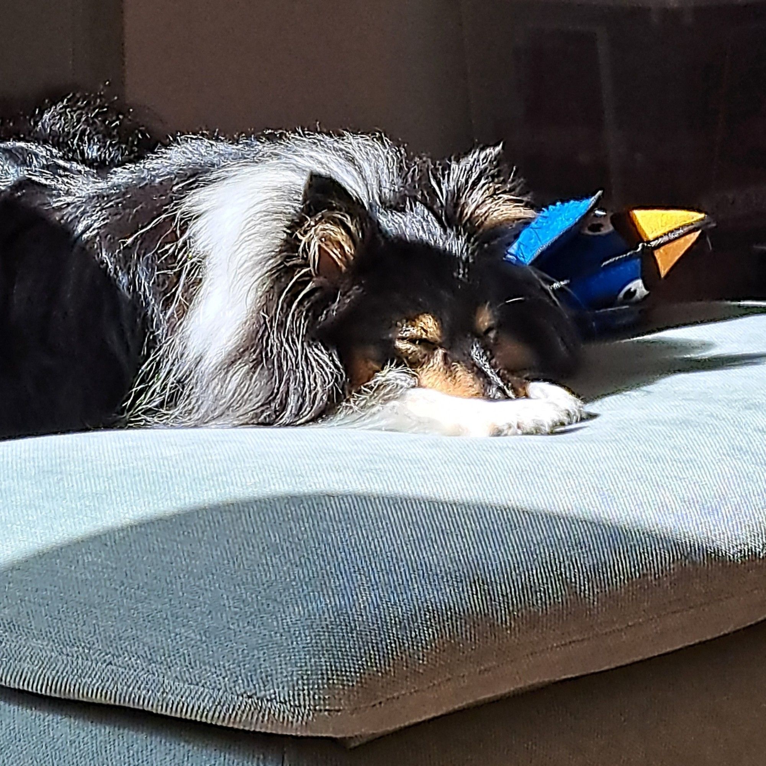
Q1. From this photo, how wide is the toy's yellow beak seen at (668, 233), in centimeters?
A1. 5 centimetres

